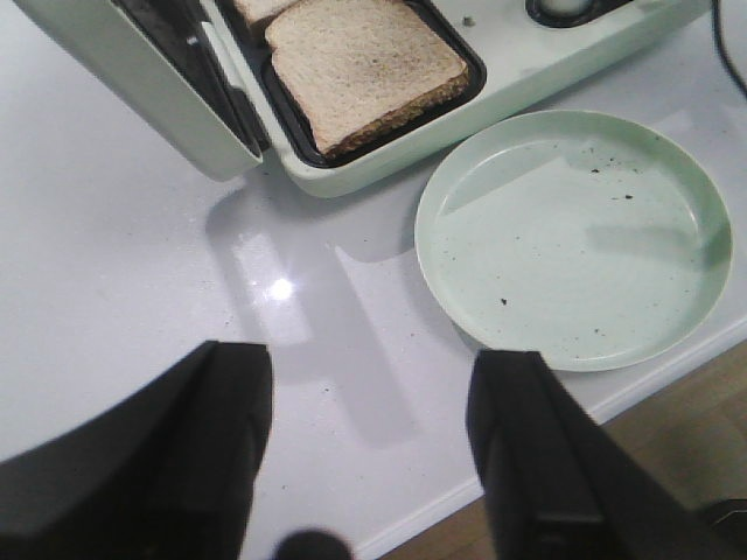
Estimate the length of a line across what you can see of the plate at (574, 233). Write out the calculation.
Actual span ≈ 18.6 cm
Opposite edges: (425, 191), (722, 286)
Apparent span = √((722 - 425)² + (286 - 191)²) = 312 px
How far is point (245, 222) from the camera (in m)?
0.436
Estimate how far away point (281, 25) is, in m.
0.418
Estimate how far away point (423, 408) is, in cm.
35.0
